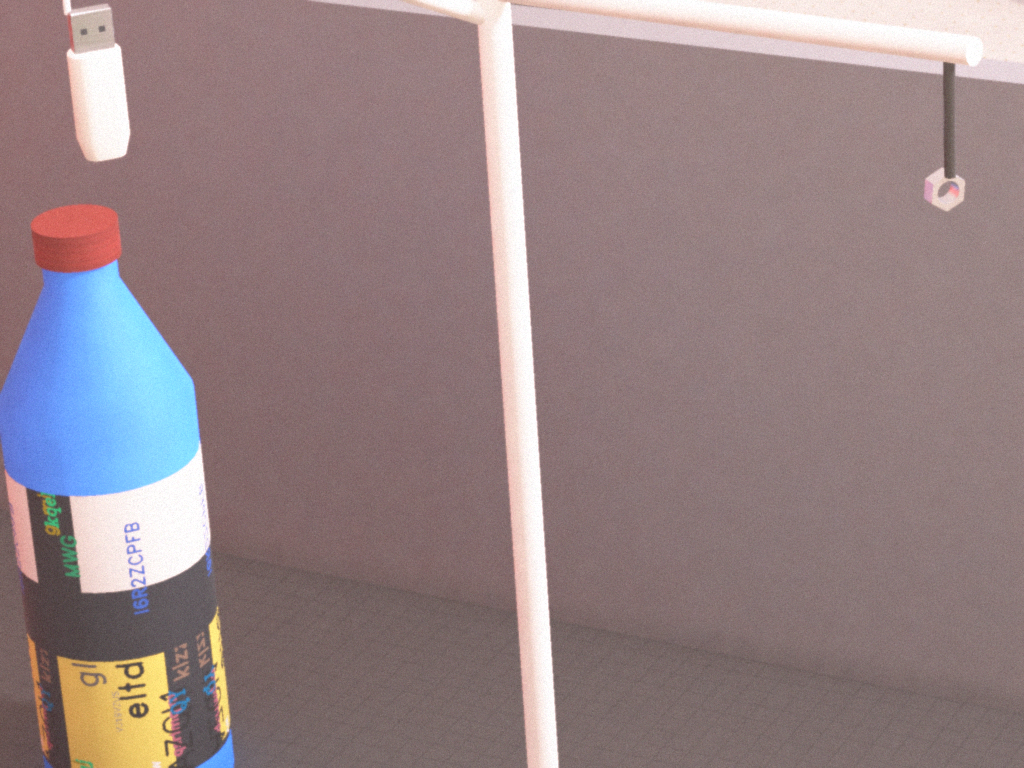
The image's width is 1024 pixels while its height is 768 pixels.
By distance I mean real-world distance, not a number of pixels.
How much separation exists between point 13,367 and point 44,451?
3.5 cm

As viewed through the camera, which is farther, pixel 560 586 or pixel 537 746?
pixel 560 586

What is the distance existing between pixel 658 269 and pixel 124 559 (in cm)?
23.7

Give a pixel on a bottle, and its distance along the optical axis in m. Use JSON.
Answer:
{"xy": [110, 519], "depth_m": 1.240}

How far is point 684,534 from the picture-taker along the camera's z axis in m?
1.39

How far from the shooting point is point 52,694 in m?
1.28

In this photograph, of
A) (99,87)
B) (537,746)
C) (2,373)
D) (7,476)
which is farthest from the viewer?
(2,373)

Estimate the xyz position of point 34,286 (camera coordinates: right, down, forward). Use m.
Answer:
(-0.200, -0.041, 1.493)

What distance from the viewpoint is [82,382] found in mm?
1227

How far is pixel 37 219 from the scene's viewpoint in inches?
48.54

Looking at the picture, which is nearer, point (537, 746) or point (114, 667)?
point (537, 746)

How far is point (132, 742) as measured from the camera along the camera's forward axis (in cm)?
127.7

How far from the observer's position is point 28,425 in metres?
1.23

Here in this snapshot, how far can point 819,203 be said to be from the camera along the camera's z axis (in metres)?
1.30

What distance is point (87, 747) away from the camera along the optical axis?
1281 mm

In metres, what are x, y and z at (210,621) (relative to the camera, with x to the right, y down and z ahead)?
(-0.109, 0.086, 1.284)

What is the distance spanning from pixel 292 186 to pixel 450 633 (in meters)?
0.19

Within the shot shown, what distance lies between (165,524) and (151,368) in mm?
56
